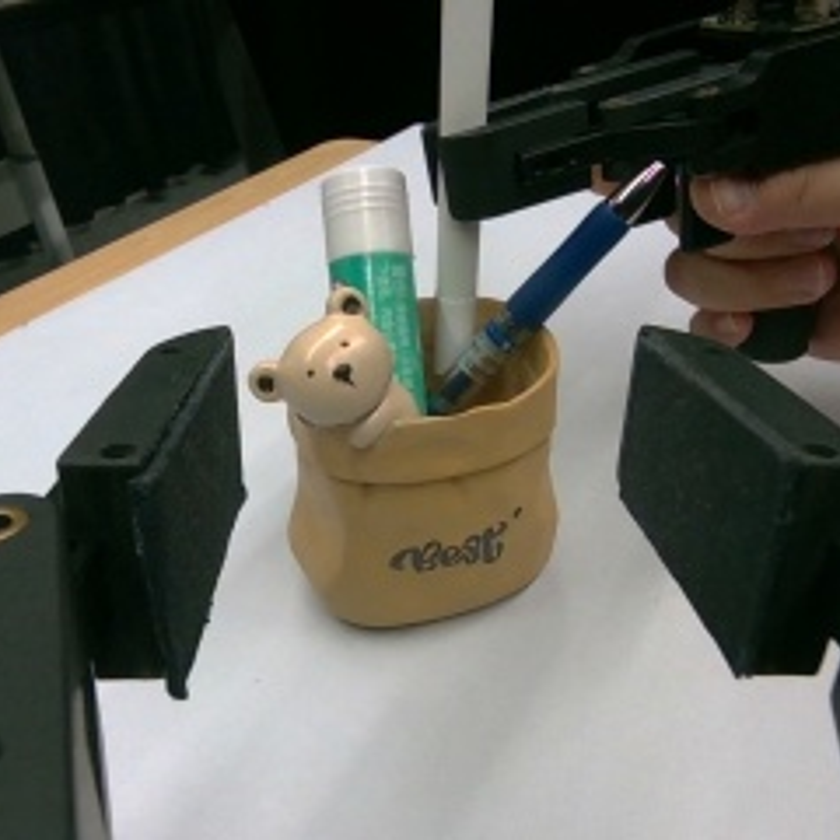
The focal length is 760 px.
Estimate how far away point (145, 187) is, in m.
2.46
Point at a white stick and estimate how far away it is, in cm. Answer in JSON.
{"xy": [460, 117], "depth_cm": 20.3}
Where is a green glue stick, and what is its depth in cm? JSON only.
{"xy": [362, 194], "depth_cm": 21.8}
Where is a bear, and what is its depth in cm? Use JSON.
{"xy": [334, 376], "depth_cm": 17.8}
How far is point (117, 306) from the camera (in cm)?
44.3
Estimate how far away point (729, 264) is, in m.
0.24
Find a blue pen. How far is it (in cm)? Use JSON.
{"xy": [610, 218], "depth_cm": 19.6}
